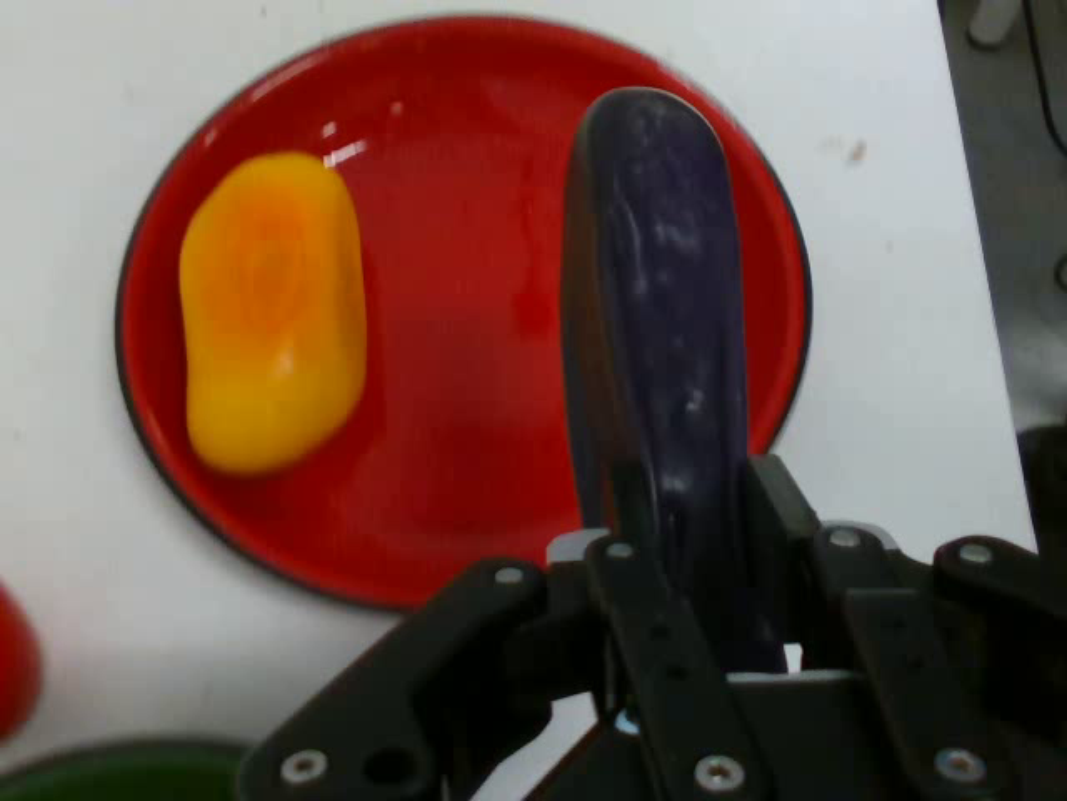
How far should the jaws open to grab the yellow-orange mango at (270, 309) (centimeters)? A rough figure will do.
Close to 6 cm.
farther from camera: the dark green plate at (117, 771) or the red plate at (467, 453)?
The red plate is the farther one.
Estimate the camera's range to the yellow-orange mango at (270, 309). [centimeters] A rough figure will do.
Close to 34 cm.
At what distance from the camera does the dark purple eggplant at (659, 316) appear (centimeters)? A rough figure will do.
About 20 cm.
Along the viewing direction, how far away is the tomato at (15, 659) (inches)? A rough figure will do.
12 in, roughly.
